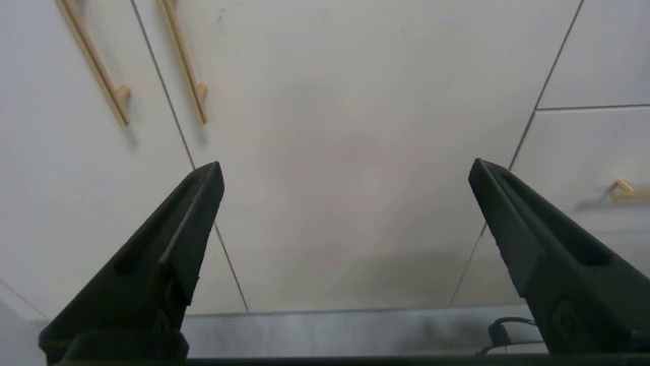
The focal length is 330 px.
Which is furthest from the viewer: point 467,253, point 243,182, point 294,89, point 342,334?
point 342,334

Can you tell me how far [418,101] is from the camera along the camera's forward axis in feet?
1.096

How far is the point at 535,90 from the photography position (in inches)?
13.08

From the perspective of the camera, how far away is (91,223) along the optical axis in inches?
17.46

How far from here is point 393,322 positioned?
29.57 inches

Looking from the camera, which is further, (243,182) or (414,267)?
(414,267)

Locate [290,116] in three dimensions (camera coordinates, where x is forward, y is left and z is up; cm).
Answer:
(34.1, 3.3, 7.4)

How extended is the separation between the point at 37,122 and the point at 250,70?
9.15 inches

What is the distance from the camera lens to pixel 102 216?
0.435 m

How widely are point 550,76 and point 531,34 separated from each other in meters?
0.057

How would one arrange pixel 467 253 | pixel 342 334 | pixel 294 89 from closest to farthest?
pixel 294 89
pixel 467 253
pixel 342 334

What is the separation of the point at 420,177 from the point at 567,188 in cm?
21.0

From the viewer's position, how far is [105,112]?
32.9 centimetres

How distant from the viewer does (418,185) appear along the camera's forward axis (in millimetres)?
421

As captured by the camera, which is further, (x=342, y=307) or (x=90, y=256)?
(x=342, y=307)

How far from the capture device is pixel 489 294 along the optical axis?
64.2 centimetres

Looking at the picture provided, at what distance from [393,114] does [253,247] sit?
0.954 feet

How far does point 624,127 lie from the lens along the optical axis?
1.210 feet

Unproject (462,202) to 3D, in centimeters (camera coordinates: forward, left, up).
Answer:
(44.8, -19.2, -2.1)

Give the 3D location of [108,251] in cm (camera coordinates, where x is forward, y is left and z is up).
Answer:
(49.1, 32.5, -9.7)

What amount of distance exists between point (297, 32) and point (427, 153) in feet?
0.655

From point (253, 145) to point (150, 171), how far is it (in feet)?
0.427
